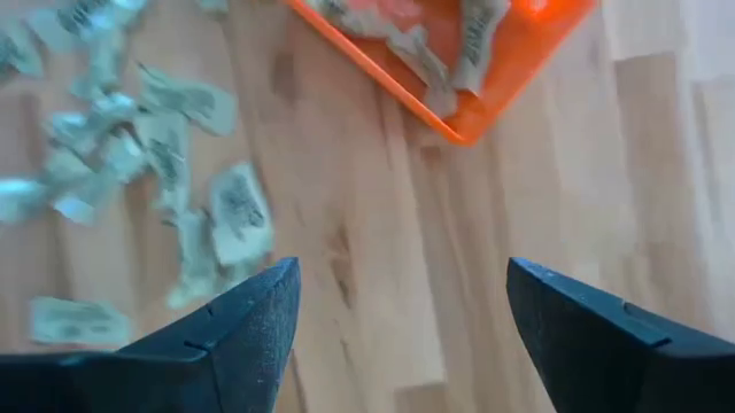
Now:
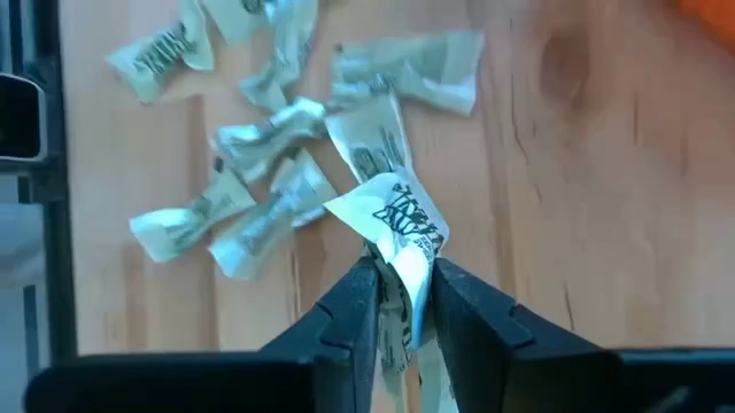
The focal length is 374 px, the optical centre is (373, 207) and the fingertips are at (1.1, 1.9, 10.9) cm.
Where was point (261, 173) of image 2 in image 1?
[91, 146]
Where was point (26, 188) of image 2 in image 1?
out of view
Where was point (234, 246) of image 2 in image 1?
[75, 200]
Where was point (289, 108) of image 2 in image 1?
[107, 101]
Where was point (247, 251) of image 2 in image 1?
[86, 203]
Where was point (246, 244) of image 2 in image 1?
[85, 199]
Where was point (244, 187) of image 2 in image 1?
[78, 158]
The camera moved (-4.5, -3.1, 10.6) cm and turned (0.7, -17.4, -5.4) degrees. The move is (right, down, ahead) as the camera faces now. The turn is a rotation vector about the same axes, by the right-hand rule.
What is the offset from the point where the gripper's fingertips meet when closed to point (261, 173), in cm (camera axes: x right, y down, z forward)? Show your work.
Same point in image 1: (91, 146)
Lens distortion: small
Without the rotation = (91, 146) rotated by (-0.7, 17.4, 5.4) degrees = (245, 142)
Parallax in y = 142 − 173 = -31 px
Pixels from centre = 142 − 207 = -65 px
Depth = (focal length × move down − pixels from centre × move ahead) ÷ parallax = (374 × (-3.1) − (-65) × 10.6) ÷ (-31) = (-1159.4 − (-689)) ÷ (-31) = -470.4 ÷ (-31) = 15.2 cm
Right of the camera = (x − centre x) × depth ÷ focal length = (261 − 373) × 15.2 ÷ 374 = -4.6 cm
Down from the camera = (y − centre y) × depth ÷ focal length = (173 − 207) × 15.2 ÷ 374 = -1.4 cm
Offset = (right, down, depth) − fingertips = (-4.6, -1.4, 15.2) − (1.1, 1.9, 10.9) = (-5.7, -3.3, 4.3) cm
Between the fingers? no
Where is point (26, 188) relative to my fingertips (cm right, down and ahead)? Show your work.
Same point in image 1: out of view, so can't triangulate
Depth by eye ≈ 19.5 cm
Right of the camera ≈ -18.4 cm
Down from the camera ≈ -1.0 cm
Offset = (right, down, depth) − fingertips = (-18.4, -1.0, 19.5) − (1.1, 1.9, 10.9) = (-19.5, -2.9, 8.6) cm
Between the fingers? no
